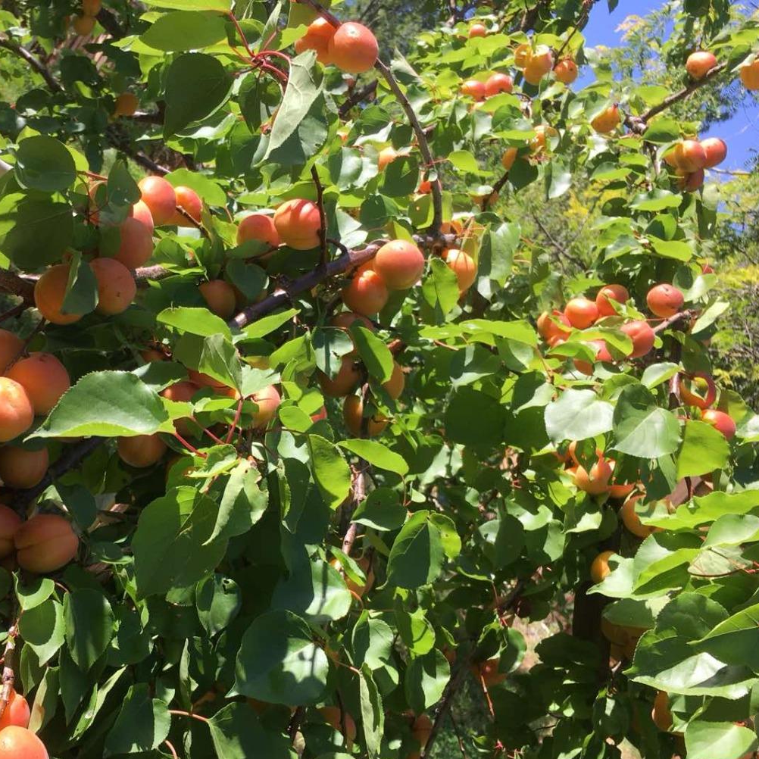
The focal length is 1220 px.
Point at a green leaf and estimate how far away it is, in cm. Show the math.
Pixel: (107, 408)
Endpoints: (48, 415), (162, 404)
Size in pixels = √((162 - 48)² + (415 - 404)²) = 115 px
Physical size ≈ 6.6 cm
Distance from the camera = focal length · physical size / size in pixels = 1220 · 6.6 / 115 = 70.0 cm
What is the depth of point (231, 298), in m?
0.94
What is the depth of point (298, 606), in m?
0.79
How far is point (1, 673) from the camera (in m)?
0.76
